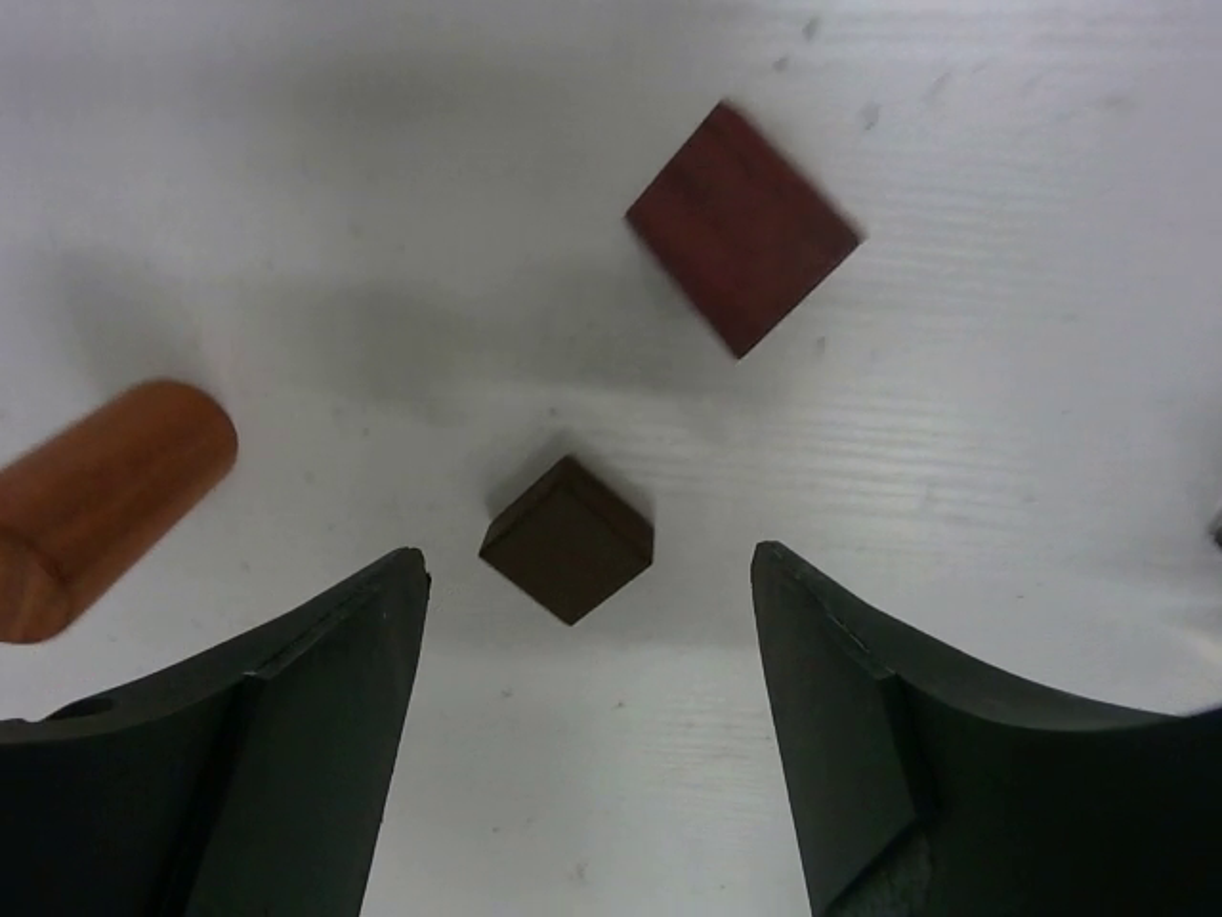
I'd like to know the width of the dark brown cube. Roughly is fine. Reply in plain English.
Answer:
A gripper closing on the dark brown cube needs an opening of about 0.03 metres.
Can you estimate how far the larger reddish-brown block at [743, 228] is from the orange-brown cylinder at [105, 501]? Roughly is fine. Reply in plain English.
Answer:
The real-world distance between the orange-brown cylinder and the larger reddish-brown block is approximately 0.13 metres.
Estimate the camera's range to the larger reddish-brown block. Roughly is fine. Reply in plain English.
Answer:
In camera coordinates, the larger reddish-brown block has a depth of 0.14 metres.
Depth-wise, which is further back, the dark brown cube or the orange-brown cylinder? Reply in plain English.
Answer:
Of the dark brown cube and the orange-brown cylinder, the one sitting further away is the dark brown cube.
